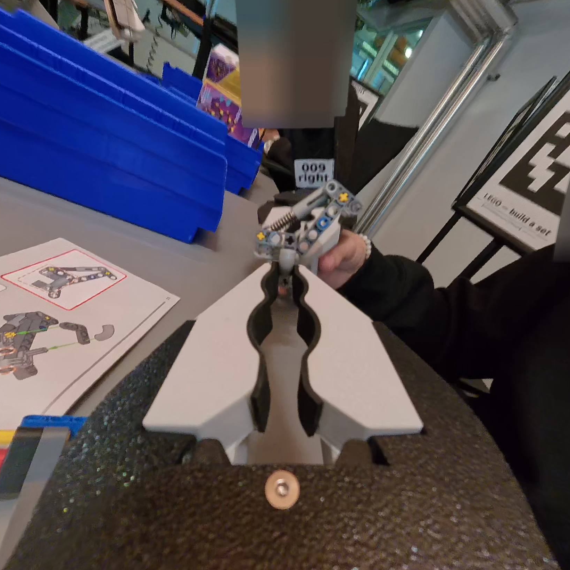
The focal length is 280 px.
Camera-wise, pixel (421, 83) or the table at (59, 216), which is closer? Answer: the table at (59, 216)
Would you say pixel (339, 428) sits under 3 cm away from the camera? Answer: nope
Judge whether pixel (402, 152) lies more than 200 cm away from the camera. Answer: yep
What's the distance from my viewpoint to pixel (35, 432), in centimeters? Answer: 10.3 cm
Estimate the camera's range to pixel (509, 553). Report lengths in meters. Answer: 0.044 m
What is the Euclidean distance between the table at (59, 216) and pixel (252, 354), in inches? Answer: 10.3 in
